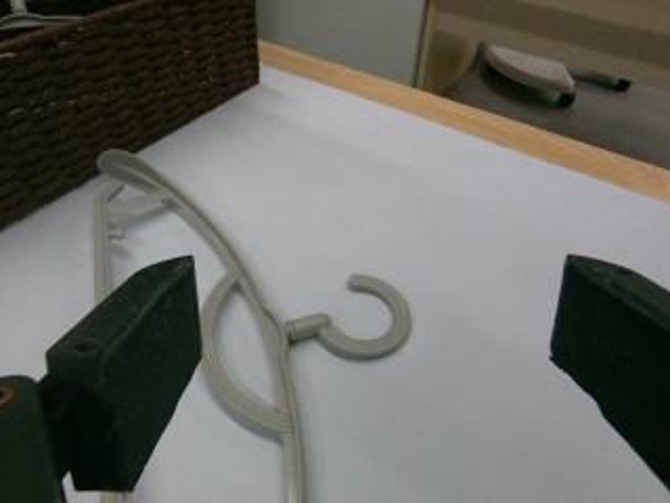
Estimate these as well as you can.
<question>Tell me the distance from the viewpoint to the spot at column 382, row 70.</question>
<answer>1.572m</answer>
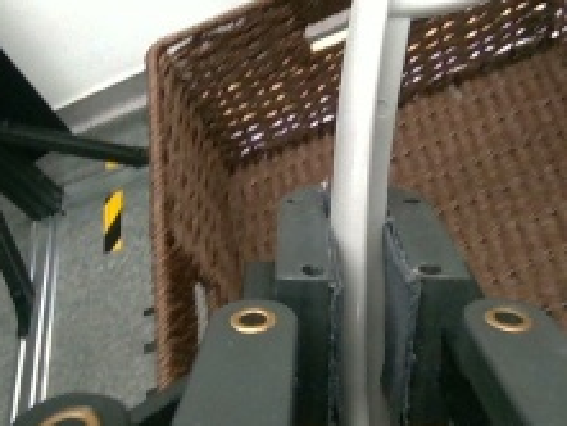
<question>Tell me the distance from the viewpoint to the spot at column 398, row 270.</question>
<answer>0.085m</answer>
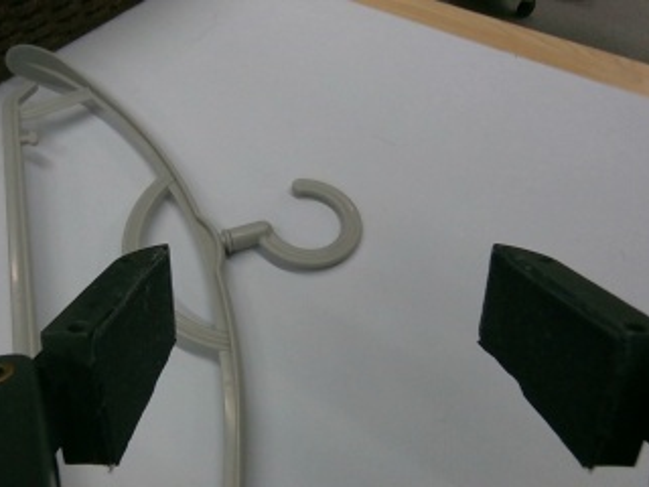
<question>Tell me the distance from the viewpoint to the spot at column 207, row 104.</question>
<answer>0.315m</answer>
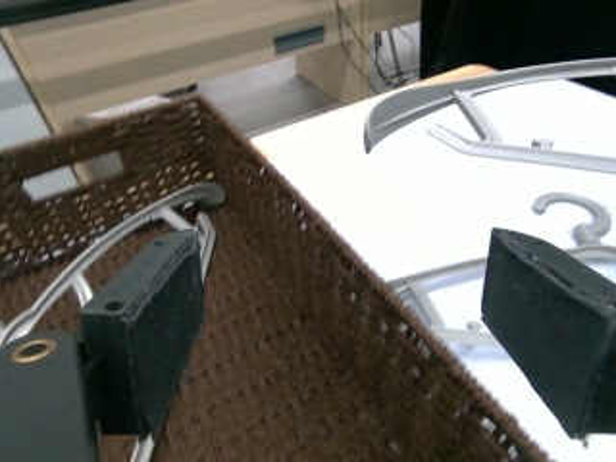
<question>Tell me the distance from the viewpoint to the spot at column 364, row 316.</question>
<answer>0.221m</answer>
